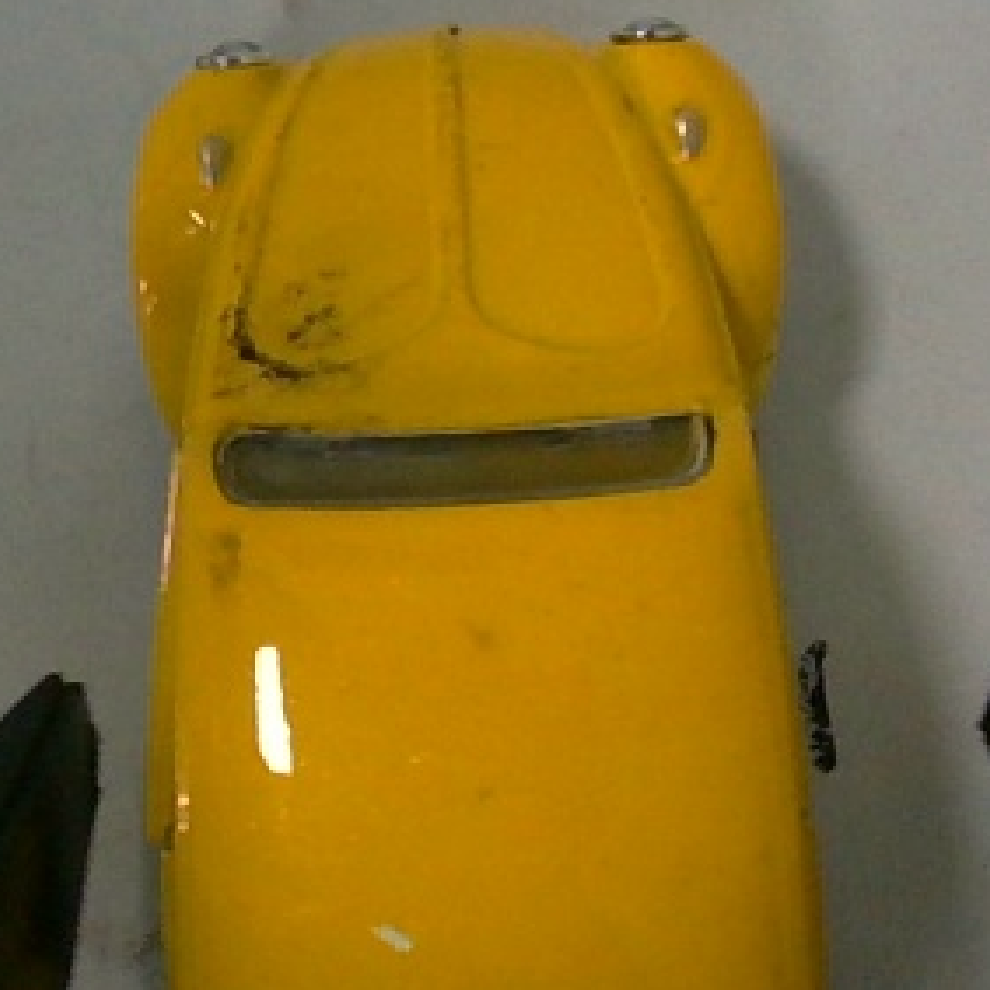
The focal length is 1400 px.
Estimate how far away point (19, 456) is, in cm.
11.6
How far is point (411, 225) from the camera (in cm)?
9.3
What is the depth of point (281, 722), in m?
0.081
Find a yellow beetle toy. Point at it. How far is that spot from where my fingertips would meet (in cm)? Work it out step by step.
Where the fingertips would meet: at (478, 690), depth ≈ 10.0 cm
Yellow beetle toy: at (470, 536), depth ≈ 8.4 cm
Ahead = object depth - fingertip depth = 8.4 - 10.0 = -1.6 cm
Right of the fingertips ≈ -0.2 cm
Down from the fingertips ≈ -1.3 cm
Distance = √(ahead² + right² + down²) = √((-1.6)² + (-0.2)² + (-1.3)²) = 2.1 cm
